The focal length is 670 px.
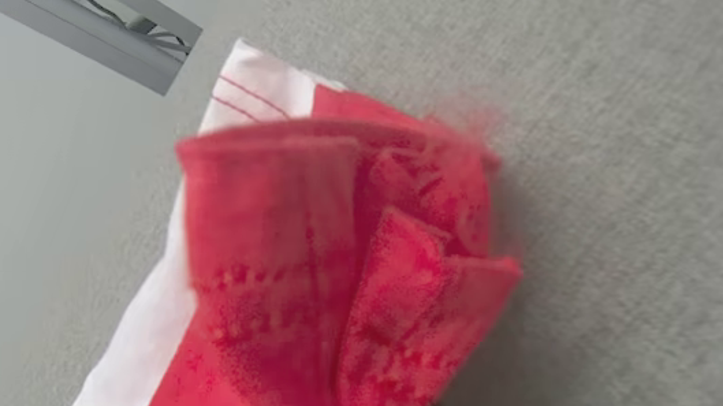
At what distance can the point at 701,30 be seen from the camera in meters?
0.101

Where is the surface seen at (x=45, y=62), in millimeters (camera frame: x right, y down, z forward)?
(-262, -116, 569)

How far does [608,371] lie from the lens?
0.092 meters

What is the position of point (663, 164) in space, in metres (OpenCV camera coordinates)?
(0.043, -0.005, 0.098)

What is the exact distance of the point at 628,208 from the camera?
99 mm

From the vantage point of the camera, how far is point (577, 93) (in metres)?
0.114

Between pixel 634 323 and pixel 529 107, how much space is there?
1.75 inches

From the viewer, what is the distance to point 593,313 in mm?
96

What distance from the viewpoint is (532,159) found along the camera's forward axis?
0.116 meters

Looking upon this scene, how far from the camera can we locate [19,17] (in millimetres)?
549

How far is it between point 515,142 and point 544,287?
28 mm

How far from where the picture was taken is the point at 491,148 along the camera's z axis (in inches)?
4.90

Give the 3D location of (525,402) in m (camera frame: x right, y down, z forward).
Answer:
(0.025, 0.030, 0.099)

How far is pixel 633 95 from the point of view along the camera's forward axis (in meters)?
0.106

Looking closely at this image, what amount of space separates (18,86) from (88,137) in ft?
0.227

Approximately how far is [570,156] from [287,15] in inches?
5.11
